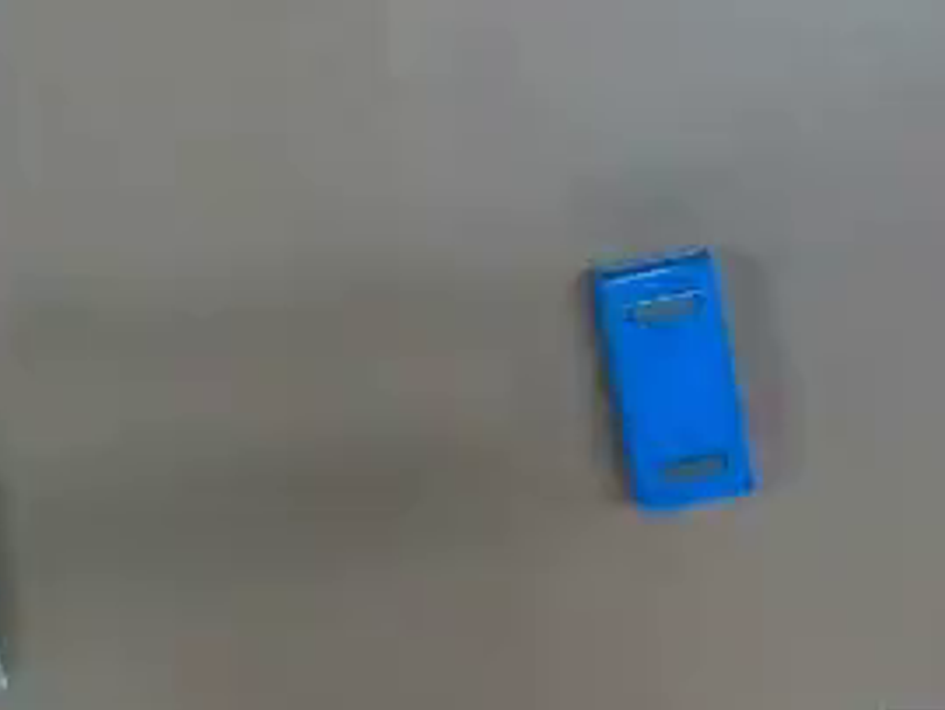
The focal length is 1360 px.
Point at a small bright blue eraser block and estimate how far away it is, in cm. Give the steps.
Location: (663, 323)
Endpoints: (651, 261), (694, 503)
Apparent span = √((694 − 651)² + (503 − 261)²) = 246 px
Physical span ≈ 10.8 cm
Depth = focal length × physical span ÷ apparent span = 1360 × 10.8 ÷ 246 = 59.7 cm
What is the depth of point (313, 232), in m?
0.614
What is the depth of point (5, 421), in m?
0.625
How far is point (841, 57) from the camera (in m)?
0.604
